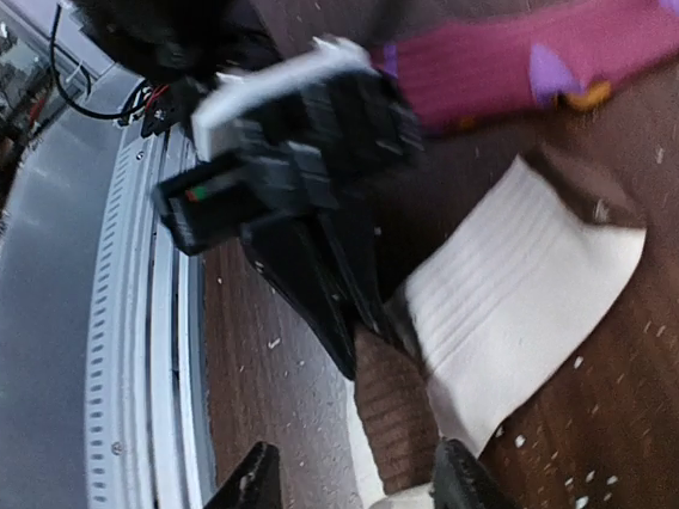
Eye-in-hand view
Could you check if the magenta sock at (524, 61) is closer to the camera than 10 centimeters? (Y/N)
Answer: N.
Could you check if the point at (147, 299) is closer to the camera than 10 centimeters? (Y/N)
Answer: N.
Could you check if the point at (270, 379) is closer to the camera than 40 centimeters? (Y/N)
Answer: Y.
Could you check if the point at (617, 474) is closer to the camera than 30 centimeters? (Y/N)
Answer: Y.
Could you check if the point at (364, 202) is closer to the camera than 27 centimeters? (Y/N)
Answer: Y.
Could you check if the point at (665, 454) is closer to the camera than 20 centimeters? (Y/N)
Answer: Y.
